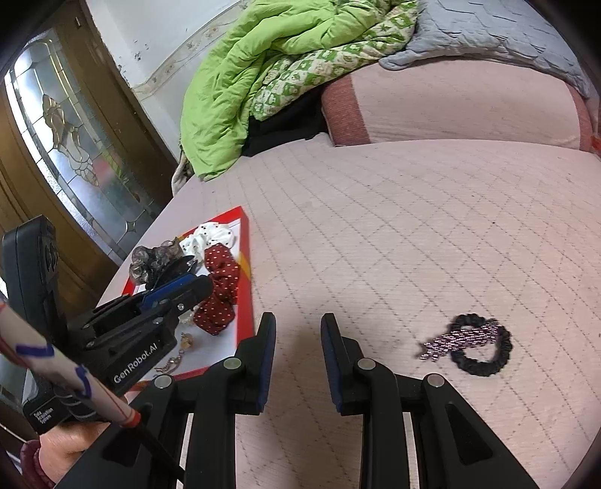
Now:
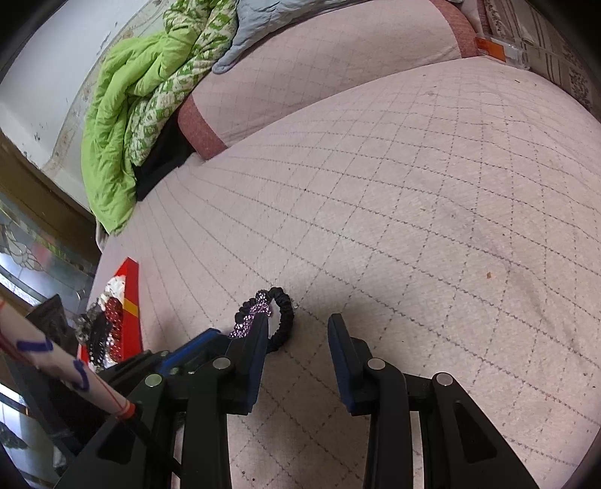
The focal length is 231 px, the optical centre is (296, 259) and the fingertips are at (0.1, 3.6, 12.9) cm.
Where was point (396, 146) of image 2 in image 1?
[555, 218]
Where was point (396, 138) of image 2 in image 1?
[554, 210]
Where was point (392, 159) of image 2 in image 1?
[554, 228]
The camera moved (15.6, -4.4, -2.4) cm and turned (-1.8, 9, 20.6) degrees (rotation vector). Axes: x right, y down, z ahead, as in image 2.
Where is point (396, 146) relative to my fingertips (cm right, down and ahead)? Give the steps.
In image 1: (555, 218)
Lens distortion: too large to triangulate
Depth by eye ≈ 21.2 cm
Right of the camera ≈ 10.8 cm
Down from the camera ≈ -12.3 cm
Offset = (right, down, depth) - fingertips = (10.8, -12.3, 21.2) - (0.1, 3.6, 12.9) = (10.7, -15.9, 8.3) cm
Between the fingers? no
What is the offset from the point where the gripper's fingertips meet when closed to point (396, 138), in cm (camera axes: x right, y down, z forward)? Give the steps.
In image 1: (554, 210)
Lens distortion: too large to triangulate
Depth by eye ≈ 21.8 cm
Right of the camera ≈ 11.3 cm
Down from the camera ≈ -13.8 cm
Offset = (right, down, depth) - fingertips = (11.3, -13.8, 21.8) - (0.1, 3.6, 12.9) = (11.2, -17.4, 8.9) cm
Between the fingers? no
